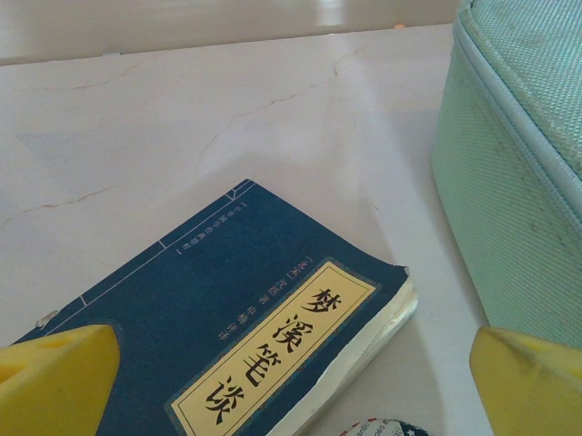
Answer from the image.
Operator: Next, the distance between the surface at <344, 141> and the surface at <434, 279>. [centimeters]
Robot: The distance is about 12.0 cm.
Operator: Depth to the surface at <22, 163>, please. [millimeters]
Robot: I'd estimate 287 mm.
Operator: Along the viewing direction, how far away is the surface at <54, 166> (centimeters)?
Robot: Approximately 28.0 cm.
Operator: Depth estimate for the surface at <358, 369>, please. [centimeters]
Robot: Roughly 15.0 cm.
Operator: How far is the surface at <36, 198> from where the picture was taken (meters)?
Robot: The camera is 0.257 m from the surface at <36, 198>.
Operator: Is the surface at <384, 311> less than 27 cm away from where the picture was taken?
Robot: Yep
